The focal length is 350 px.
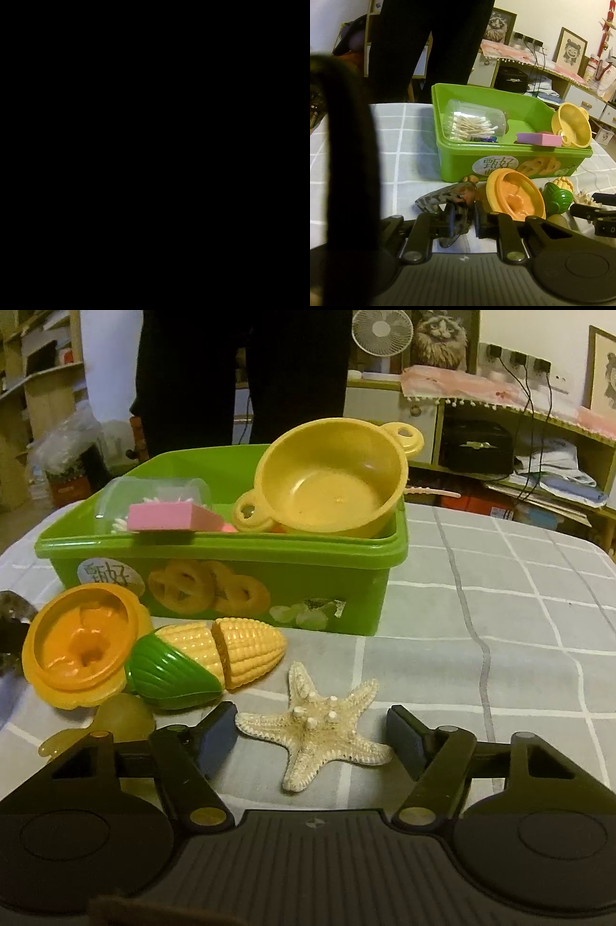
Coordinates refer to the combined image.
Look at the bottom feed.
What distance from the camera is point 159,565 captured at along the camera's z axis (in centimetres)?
18.7

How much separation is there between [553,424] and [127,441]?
165.6 centimetres

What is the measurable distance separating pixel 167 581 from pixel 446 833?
0.623 feet

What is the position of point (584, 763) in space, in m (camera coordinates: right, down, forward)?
(0.143, 0.074, 0.129)

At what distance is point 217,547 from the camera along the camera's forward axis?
165 millimetres

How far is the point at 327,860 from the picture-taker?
0.04m

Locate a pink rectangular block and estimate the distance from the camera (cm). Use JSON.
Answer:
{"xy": [163, 515], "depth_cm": 15.9}

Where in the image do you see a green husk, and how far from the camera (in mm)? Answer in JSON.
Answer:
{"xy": [171, 675], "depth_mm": 147}

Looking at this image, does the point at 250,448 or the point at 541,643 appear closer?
the point at 541,643

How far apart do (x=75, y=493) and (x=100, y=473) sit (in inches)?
4.81

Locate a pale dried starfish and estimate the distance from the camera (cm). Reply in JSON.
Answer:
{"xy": [316, 736], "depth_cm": 14.8}

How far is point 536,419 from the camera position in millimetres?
676

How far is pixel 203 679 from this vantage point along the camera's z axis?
0.15 metres

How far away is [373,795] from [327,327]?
1.979ft

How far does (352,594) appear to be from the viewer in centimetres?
17.8

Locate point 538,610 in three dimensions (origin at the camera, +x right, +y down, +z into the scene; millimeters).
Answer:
(169, -7, 220)

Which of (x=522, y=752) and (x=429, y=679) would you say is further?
(x=429, y=679)

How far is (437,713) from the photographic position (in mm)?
162

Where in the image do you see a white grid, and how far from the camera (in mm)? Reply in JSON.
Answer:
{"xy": [528, 604], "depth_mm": 226}

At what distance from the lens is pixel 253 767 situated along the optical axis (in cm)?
14.3
